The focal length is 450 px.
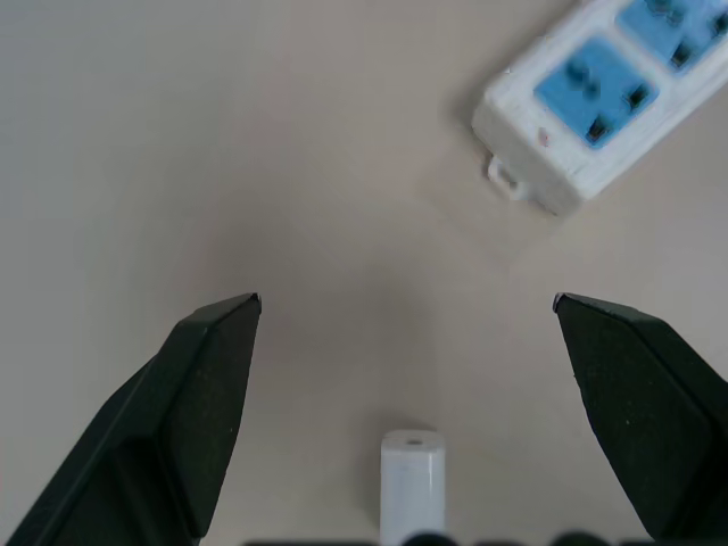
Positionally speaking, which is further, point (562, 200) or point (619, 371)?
point (562, 200)

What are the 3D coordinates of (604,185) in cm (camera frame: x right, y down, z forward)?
(8.8, -3.3, 16.3)

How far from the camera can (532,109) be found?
0.169 metres

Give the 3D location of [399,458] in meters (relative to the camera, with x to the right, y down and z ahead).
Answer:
(0.013, 0.067, 0.164)

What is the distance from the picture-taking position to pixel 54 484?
5.6cm

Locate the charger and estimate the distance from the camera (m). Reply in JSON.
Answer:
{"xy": [410, 484], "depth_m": 0.163}

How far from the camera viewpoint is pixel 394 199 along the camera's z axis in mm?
207

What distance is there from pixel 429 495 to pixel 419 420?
0.030 meters

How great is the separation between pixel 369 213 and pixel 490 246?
0.186 feet

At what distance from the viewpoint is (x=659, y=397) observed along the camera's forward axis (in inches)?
2.67

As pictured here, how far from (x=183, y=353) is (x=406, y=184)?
155 mm

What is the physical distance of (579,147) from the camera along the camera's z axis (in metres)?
0.165

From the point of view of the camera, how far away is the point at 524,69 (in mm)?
171

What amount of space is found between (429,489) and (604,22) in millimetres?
187

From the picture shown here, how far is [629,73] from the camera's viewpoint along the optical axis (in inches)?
6.46

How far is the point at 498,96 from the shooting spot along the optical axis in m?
0.172

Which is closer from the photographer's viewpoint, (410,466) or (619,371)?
(619,371)

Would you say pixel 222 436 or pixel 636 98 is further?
pixel 636 98
